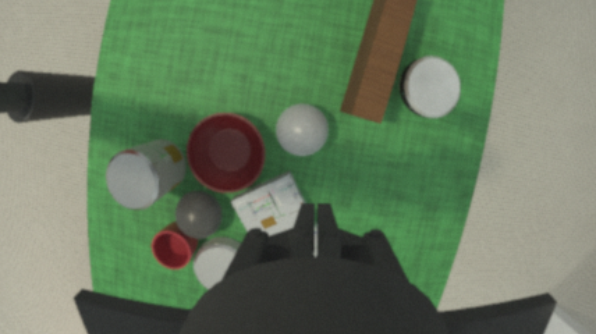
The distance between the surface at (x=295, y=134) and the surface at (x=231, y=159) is 11.4 cm.
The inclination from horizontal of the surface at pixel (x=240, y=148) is 0 degrees.
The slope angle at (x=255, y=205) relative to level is 0 degrees.
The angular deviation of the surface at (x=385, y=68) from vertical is 90 degrees.
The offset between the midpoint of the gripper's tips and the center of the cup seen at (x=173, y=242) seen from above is 24.0 cm.
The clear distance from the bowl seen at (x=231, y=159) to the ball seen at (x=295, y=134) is 1.9 cm.
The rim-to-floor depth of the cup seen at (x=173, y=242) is 4.1 cm.
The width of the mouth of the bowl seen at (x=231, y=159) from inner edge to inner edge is 9.9 cm.
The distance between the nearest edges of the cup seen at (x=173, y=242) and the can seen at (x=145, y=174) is 4.9 cm.
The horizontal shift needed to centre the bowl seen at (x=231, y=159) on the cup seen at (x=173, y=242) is 16.2 cm.
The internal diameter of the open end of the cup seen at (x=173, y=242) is 5.4 cm.
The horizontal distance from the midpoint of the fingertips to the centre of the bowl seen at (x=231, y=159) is 10.3 cm.
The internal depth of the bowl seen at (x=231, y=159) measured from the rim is 2.9 cm.
